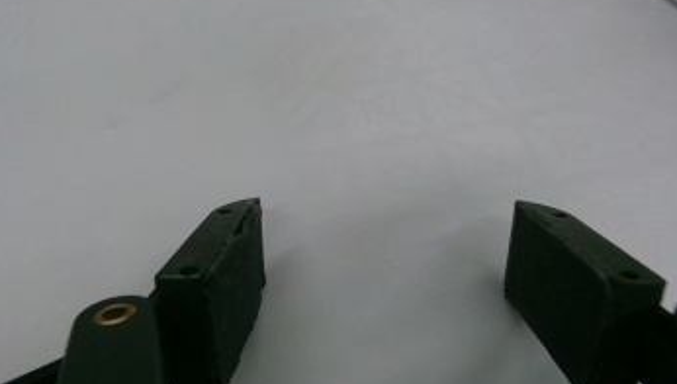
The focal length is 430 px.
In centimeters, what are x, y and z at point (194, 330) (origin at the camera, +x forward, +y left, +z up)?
(7.0, 2.4, -2.3)

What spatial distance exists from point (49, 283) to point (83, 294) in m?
0.01

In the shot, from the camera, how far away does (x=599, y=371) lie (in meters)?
0.08

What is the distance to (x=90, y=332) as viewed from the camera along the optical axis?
62mm

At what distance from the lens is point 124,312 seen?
0.227ft

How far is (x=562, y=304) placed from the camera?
8.9 cm

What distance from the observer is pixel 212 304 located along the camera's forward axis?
0.07m

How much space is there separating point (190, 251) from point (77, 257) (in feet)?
0.27

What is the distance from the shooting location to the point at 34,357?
0.387 feet

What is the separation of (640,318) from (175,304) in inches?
3.21

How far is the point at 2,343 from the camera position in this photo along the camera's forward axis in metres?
0.12

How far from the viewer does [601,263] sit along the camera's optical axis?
8.1cm

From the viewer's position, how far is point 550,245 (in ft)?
0.31

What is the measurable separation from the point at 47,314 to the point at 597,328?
14.4 cm

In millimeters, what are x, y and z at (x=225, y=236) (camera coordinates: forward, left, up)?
(85, 22, -9)

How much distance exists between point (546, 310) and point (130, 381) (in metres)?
0.09

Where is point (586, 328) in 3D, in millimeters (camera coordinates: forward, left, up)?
(81, -48, -26)
